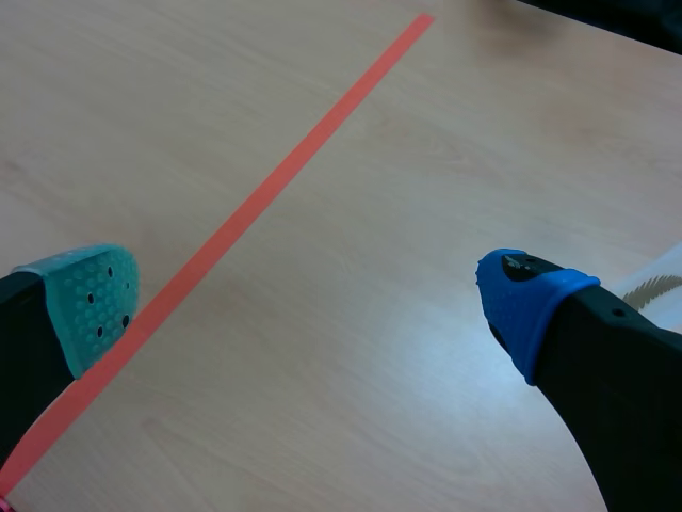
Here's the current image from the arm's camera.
**From this vantage point, how far off is point (218, 355)? Round it. Write numbers in words.**
Twelve inches.

**Depth of point (526, 165) from the viewer? Round it. Write numbers in words.**
Sixteen inches.

**Point (482, 438) is it farther from camera than point (564, 34)? (Y/N)**
N.

